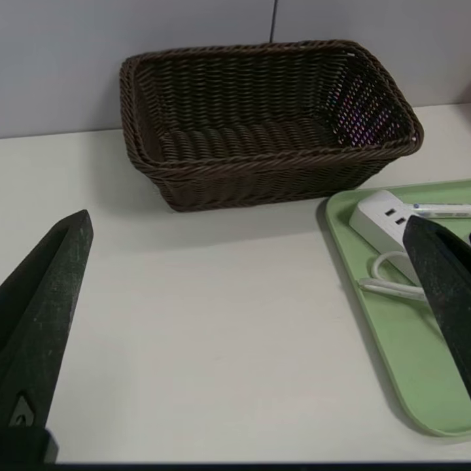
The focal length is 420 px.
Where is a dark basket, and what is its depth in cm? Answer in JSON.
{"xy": [265, 123], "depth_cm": 55.8}
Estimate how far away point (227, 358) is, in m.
0.371
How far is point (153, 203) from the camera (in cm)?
48.3
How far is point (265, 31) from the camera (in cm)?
49.3
